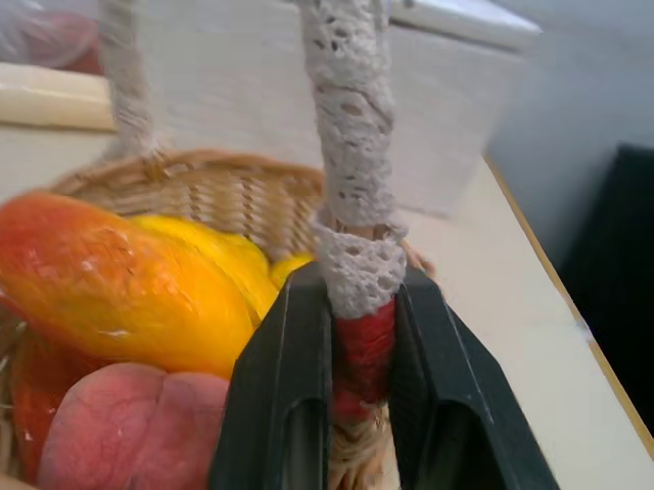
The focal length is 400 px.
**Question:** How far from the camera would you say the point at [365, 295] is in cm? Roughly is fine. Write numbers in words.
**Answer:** Seven centimetres.

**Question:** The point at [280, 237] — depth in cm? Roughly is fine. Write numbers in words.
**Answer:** Twenty-five centimetres.

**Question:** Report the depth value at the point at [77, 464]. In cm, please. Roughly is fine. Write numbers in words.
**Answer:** Eleven centimetres.

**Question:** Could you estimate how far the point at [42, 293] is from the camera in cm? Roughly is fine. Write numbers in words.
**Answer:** Thirteen centimetres.

